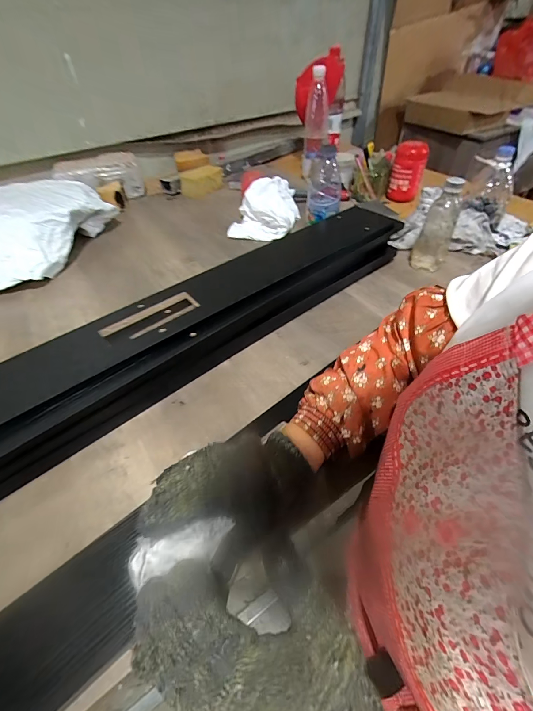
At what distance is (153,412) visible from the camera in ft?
1.42

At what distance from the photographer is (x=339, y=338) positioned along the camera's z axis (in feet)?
1.73

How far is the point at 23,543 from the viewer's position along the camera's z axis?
0.33 m

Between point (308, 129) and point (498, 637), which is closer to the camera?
point (498, 637)

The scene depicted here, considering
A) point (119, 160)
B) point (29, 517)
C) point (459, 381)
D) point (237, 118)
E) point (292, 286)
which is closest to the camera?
point (459, 381)

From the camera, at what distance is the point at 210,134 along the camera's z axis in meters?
1.23

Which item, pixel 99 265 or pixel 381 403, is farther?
pixel 99 265

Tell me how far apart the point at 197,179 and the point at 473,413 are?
3.378ft

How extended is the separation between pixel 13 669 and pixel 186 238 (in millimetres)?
760

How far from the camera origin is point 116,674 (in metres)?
0.26

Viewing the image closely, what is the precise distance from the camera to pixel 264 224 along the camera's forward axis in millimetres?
780

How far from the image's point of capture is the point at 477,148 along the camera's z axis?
4.793ft

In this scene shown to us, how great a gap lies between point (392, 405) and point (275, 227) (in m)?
0.58

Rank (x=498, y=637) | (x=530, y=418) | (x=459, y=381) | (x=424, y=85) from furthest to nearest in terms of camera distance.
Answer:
(x=424, y=85)
(x=459, y=381)
(x=530, y=418)
(x=498, y=637)

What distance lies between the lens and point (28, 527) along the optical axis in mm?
337

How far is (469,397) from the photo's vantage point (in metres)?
0.21

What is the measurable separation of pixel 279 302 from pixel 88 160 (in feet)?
2.90

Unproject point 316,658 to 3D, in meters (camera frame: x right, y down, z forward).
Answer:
(0.029, 0.174, 0.178)

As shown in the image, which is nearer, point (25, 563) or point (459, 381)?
point (459, 381)

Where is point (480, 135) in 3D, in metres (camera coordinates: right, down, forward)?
(0.991, -1.018, 1.435)

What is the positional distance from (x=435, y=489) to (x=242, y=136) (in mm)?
1528

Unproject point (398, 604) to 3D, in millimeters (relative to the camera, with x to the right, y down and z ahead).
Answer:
(88, 165, 206)

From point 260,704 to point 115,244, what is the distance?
83.2 centimetres
